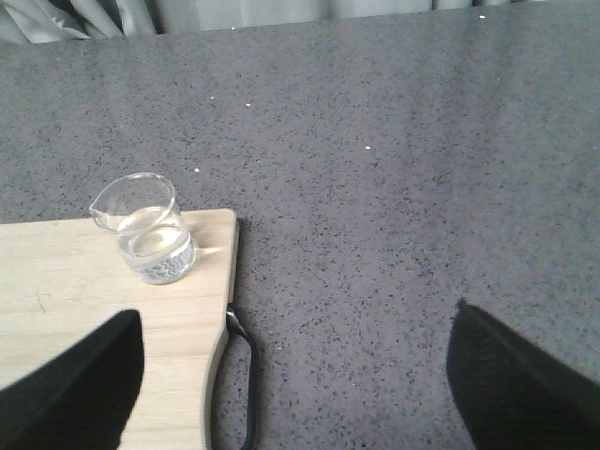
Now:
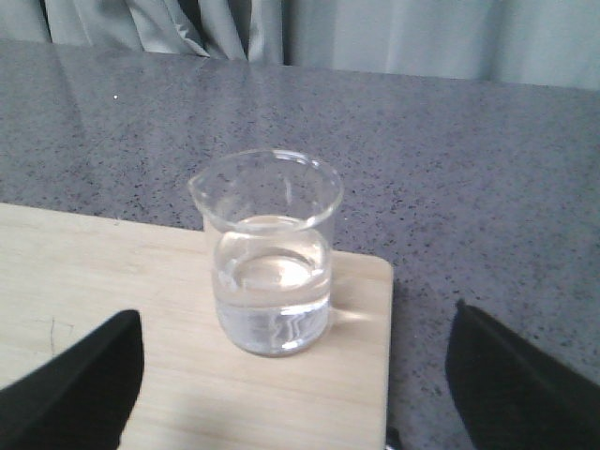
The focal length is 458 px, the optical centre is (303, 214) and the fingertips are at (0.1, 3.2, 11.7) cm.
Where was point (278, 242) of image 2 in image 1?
[152, 223]
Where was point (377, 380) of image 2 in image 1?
[222, 282]
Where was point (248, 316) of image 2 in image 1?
[147, 268]
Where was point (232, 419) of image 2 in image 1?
[149, 319]
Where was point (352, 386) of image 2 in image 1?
[209, 288]
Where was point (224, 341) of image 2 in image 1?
[138, 282]
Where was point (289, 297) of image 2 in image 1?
[167, 252]
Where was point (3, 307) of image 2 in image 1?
[4, 294]
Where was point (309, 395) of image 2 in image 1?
[188, 298]
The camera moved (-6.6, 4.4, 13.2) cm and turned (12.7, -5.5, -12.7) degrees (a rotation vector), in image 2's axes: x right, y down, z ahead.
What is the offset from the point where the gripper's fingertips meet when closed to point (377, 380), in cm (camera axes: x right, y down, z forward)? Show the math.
Match in image 1: (222, 282)
Lens distortion: small
Corrected for the turn = (222, 282) rotated by (-12.7, 5.5, 12.7) degrees = (238, 373)
Disparity in x = 238 - 377 = -139 px
Pixels from centre = 238 - 303 = -65 px
Depth = (focal length * move right - pixels from centre * move ahead) / disparity = (458 * (-6.6) - (-65) * 13.2) / (-139) = (-3022.8 - (-858)) / (-139) = -2164.8 / (-139) = 15.6 cm
Right of the camera = (x - centre x) * depth / focal length = (377 - 303) * 15.6 / 458 = 2.5 cm
Down from the camera = (y - centre y) * depth / focal length = (380 - 214) * 15.6 / 458 = 5.7 cm
Offset = (right, down, depth) - fingertips = (2.5, 5.7, 15.6) - (0.1, 3.2, 11.7) = (2.4, 2.5, 3.9) cm
If I closed now, would that point be between the fingertips? no
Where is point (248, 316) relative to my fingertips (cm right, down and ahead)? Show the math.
Match in image 1: (147, 268)
Lens distortion: small
Corrected for the turn = (147, 268) rotated by (-12.7, 5.5, 12.7) degrees = (169, 339)
Disparity in x = 169 - 248 = -79 px
Pixels from centre = 169 - 303 = -134 px
Depth = (focal length * move right - pixels from centre * move ahead) / disparity = (458 * (-6.6) - (-134) * 13.2) / (-79) = (-3022.8 - (-1768.8)) / (-79) = -1254 / (-79) = 15.9 cm
Right of the camera = (x - centre x) * depth / focal length = (248 - 303) * 15.9 / 458 = -1.9 cm
Down from the camera = (y - centre y) * depth / focal length = (316 - 214) * 15.9 / 458 = 3.5 cm
Offset = (right, down, depth) - fingertips = (-1.9, 3.5, 15.9) - (0.1, 3.2, 11.7) = (-2.0, 0.3, 4.2) cm
If I closed now, would that point be between the fingertips? no
